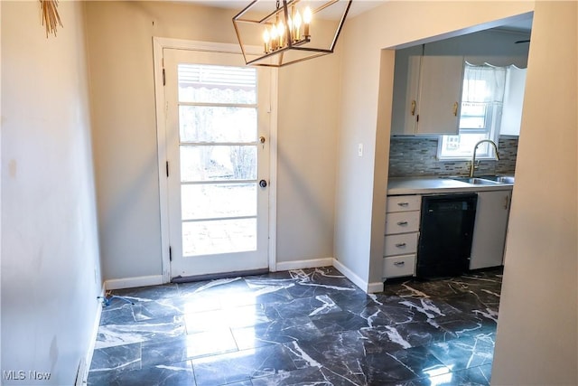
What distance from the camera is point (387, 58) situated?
9.89 ft

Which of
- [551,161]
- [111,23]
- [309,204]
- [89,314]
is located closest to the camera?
[551,161]

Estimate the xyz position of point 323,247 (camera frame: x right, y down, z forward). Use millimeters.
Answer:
(349, 544, 3930)

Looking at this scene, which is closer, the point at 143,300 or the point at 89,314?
the point at 89,314

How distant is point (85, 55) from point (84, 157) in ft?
2.63

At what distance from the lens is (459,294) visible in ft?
11.0

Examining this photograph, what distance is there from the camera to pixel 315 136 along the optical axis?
3656 mm

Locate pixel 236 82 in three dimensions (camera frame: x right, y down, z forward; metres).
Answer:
(-0.45, -0.95, 3.36)

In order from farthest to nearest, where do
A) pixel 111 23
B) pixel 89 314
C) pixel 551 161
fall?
pixel 111 23, pixel 89 314, pixel 551 161

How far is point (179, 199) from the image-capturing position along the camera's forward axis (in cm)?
338

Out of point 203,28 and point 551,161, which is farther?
point 203,28

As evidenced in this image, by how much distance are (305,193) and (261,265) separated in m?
0.81

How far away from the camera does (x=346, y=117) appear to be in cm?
356

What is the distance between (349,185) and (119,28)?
7.45 feet

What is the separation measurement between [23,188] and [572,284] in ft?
6.26

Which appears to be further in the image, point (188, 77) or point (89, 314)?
point (188, 77)

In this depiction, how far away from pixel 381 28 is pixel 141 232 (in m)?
2.55

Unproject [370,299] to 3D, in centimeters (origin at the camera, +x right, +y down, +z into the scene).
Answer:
(68, 88, 324)

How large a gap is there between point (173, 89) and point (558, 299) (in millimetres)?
2890

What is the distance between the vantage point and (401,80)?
3463 mm

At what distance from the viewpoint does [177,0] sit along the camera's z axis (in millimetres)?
3033

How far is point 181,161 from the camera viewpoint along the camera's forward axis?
3.33 m

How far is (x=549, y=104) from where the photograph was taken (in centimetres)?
147
